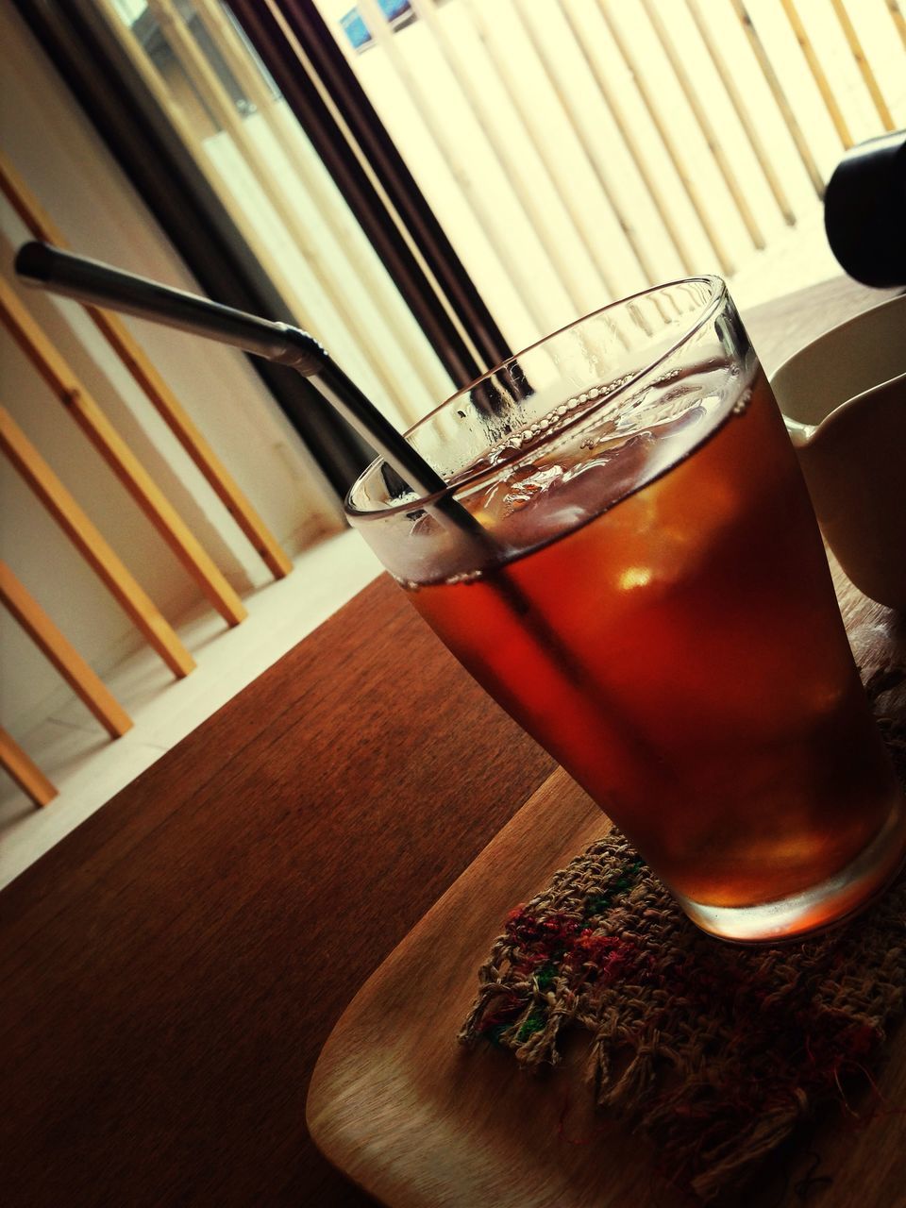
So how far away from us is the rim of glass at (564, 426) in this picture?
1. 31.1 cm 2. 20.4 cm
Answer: 1
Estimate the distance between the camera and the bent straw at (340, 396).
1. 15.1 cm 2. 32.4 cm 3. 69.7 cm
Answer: 2
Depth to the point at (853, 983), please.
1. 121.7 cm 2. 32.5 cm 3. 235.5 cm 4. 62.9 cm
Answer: 2
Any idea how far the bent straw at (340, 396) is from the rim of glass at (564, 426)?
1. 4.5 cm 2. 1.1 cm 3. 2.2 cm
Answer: 1
